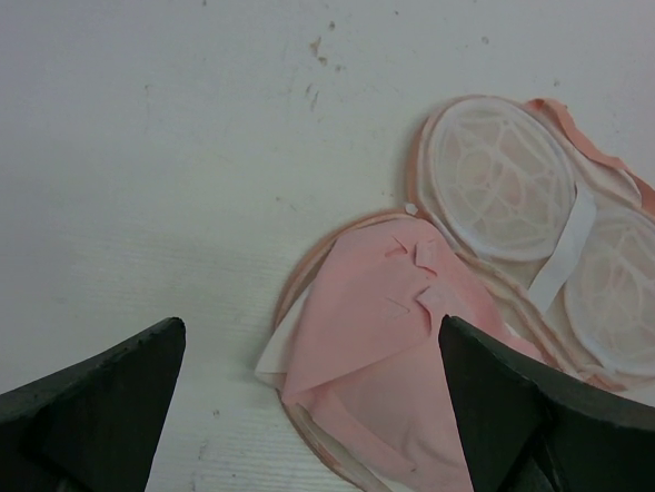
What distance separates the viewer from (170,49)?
0.328 meters

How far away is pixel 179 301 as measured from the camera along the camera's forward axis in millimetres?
288

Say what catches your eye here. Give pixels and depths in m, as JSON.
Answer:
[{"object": "bra", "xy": [313, 336], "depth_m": 0.270}]

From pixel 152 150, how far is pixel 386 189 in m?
0.177

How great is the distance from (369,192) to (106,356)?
0.266m

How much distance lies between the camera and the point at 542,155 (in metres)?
0.404

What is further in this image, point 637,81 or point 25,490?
point 637,81

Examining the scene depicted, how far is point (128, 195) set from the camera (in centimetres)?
29.5

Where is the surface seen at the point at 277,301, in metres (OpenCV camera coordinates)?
(-0.035, 0.039, 0.306)

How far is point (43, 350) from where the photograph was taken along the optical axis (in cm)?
26.0

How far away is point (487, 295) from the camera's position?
1.048ft

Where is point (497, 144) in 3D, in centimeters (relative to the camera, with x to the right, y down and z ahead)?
(15.8, -9.4, 39.7)

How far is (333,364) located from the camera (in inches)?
10.30

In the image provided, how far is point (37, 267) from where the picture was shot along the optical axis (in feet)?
0.882

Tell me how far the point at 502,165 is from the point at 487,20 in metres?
0.161

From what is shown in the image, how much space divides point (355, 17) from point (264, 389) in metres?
0.322

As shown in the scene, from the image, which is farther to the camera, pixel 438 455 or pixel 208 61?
pixel 208 61

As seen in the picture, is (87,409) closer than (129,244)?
Yes
